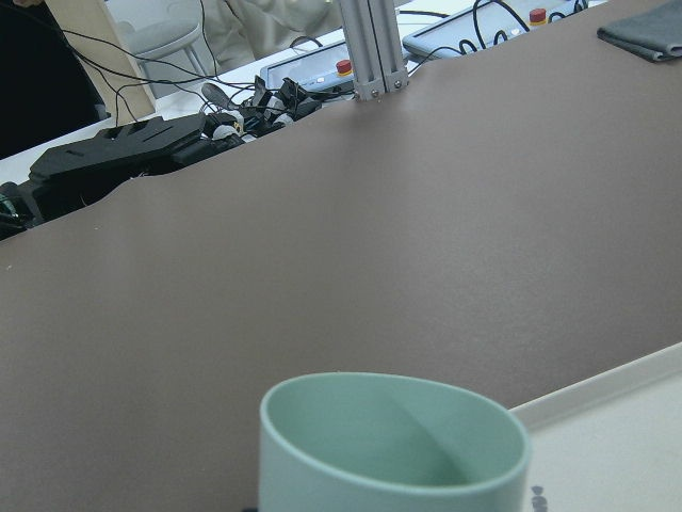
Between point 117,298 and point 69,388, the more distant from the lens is point 117,298.
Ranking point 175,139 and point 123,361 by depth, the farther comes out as point 175,139.
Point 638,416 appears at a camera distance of 26 centimetres.
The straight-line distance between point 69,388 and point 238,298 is 15 centimetres.
